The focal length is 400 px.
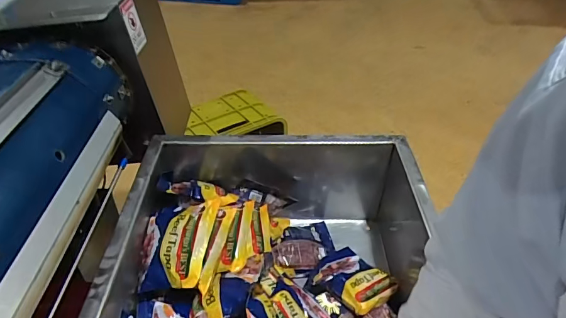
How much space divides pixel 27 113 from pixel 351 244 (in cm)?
66.7

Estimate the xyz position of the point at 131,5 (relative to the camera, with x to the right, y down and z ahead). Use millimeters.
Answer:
(-282, -287, 737)

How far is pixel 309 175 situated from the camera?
969mm

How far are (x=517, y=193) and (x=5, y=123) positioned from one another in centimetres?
54.3

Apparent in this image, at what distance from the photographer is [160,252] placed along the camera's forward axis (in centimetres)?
61.9

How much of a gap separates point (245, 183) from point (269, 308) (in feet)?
0.820

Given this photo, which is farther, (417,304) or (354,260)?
(354,260)

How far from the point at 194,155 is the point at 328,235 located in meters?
0.352

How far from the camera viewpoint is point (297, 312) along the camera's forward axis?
2.155 ft

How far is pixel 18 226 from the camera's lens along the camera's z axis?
44.1 cm

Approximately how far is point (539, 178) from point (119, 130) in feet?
1.969

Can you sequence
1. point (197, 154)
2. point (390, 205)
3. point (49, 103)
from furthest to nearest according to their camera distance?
point (390, 205)
point (197, 154)
point (49, 103)

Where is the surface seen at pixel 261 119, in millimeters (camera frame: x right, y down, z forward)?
(-73, -134, 1323)

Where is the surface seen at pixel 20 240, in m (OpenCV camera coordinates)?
(-0.290, 0.090, 0.437)

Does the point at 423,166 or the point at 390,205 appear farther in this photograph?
the point at 423,166

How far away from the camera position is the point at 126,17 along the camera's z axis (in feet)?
2.309

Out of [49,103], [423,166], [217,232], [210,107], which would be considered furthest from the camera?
[423,166]

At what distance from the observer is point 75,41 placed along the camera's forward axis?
67.3 cm

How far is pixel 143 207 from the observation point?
0.721 meters

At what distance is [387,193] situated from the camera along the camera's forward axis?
0.929 m

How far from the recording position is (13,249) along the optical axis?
42.7 cm

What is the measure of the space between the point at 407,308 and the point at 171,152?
59.1 cm

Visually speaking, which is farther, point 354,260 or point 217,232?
point 354,260
